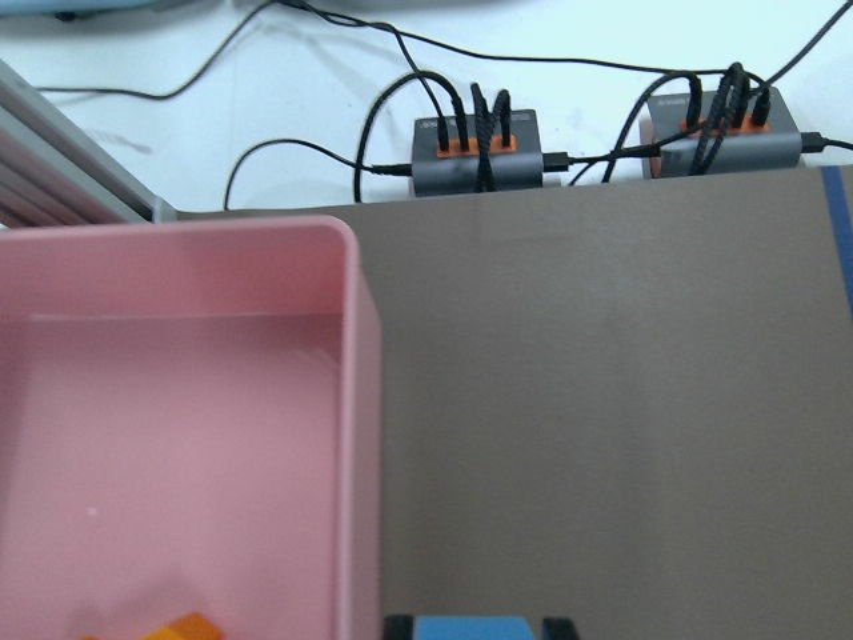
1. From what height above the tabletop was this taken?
322 millimeters
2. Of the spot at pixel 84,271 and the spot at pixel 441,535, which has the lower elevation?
the spot at pixel 441,535
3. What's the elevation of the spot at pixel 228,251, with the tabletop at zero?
80 millimeters
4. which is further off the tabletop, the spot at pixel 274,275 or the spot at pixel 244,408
the spot at pixel 274,275
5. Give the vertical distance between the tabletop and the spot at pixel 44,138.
113 millimeters
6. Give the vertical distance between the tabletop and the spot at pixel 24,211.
74 millimeters
